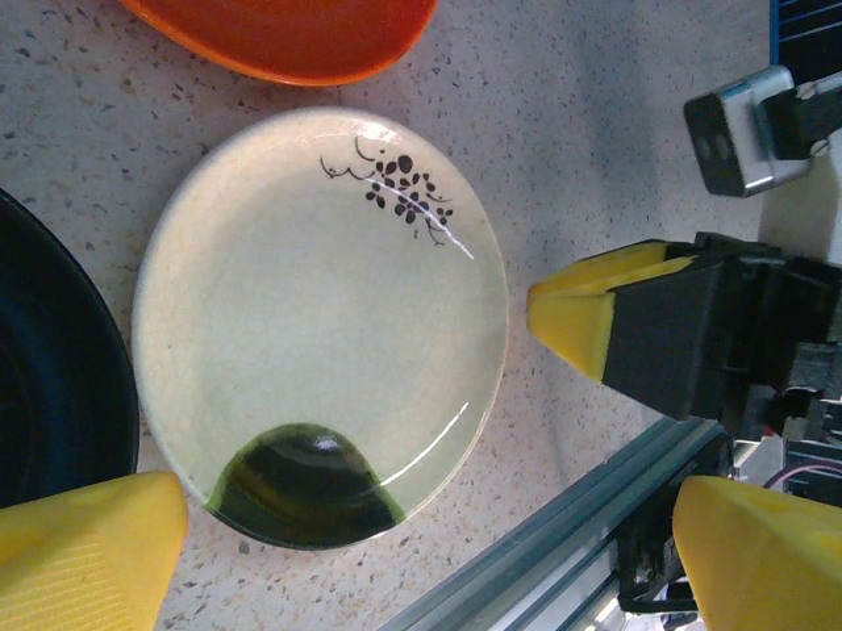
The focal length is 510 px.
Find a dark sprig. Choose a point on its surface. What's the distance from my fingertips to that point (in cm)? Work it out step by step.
Where the fingertips would meet: pixel (427, 502), depth: about 9.3 cm
Dark sprig: pixel (405, 164), depth: about 19.6 cm
Forward = object depth - fingertip depth = 19.6 - 9.3 = 10.3 cm
Right of the fingertips: about -0.7 cm
Down from the fingertips: about -9.2 cm
Straight-line distance = sqrt(forward^2 + right^2 + down^2) = sqrt(10.3^2 + (-0.7)^2 + (-9.2)^2) = 13.8 cm
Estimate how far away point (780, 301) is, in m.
0.175
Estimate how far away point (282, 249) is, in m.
0.176
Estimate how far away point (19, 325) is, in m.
0.120
